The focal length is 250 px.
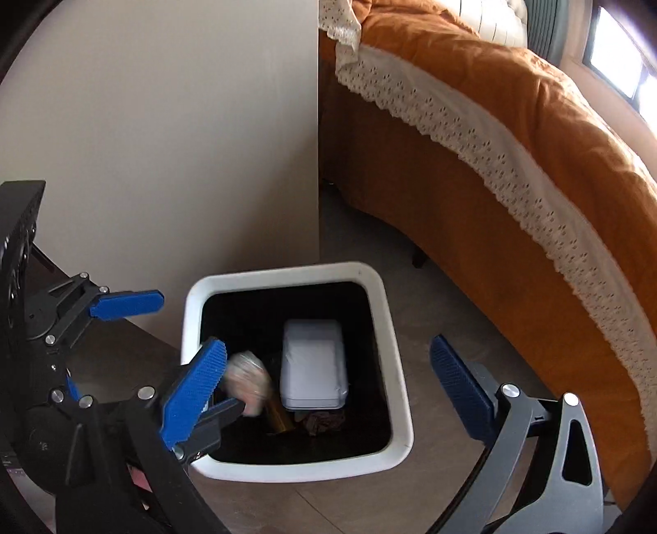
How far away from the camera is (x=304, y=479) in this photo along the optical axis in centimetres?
15.1

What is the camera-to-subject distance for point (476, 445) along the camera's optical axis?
15.03 inches

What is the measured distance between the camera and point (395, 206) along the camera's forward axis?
0.459 m

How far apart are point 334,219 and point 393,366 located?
0.518 metres

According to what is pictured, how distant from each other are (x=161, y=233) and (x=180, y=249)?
38 millimetres

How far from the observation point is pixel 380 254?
0.625 metres

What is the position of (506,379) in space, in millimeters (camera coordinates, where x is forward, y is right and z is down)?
(448, 428, 262)

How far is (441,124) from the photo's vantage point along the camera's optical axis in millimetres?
265

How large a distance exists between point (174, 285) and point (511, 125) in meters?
0.458

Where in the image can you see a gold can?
(279, 415)

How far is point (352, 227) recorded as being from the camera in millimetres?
664

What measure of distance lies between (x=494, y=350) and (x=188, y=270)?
25.34 inches

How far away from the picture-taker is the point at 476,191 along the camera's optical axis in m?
0.291

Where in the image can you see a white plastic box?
(314, 366)

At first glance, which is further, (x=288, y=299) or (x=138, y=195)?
(x=288, y=299)

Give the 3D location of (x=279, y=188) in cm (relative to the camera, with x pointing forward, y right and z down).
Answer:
(29.6, -5.9, -10.0)

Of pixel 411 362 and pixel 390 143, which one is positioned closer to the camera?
pixel 390 143

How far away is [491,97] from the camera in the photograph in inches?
7.73

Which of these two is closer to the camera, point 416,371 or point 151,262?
point 151,262
